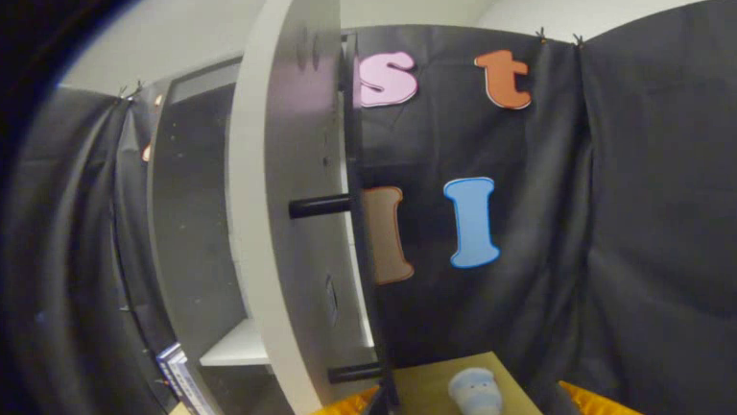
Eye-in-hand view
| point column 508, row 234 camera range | 95.7 cm |
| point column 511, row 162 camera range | 95.3 cm |
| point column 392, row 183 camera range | 94.0 cm |
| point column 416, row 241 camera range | 94.6 cm |
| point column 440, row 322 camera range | 95.2 cm |
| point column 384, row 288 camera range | 94.6 cm |
